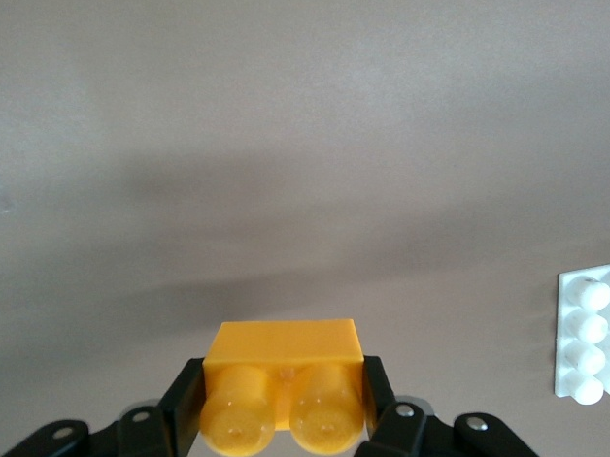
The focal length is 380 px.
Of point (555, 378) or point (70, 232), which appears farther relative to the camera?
point (555, 378)

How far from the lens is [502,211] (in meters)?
0.298

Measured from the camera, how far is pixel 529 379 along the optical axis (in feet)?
1.133

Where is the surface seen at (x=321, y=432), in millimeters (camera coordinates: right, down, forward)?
(6, 71, 129)

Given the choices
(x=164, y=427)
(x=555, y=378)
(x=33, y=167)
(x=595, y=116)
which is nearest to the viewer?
(x=164, y=427)

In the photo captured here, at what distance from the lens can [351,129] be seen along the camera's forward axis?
0.271 metres

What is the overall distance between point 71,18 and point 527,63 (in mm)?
311

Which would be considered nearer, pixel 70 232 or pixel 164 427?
pixel 164 427

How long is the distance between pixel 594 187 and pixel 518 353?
6.17 inches

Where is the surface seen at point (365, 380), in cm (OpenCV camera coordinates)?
(2.3, 5.7, 14.0)

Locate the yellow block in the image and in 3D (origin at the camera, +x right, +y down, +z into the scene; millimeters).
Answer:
(285,382), at (-8, 60, 145)

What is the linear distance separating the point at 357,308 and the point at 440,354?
0.091 metres

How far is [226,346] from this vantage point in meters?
0.156

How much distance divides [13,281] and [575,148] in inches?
17.32

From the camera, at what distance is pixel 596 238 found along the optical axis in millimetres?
313

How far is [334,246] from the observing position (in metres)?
0.294

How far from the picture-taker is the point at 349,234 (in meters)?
0.292

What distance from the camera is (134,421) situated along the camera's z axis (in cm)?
10.9
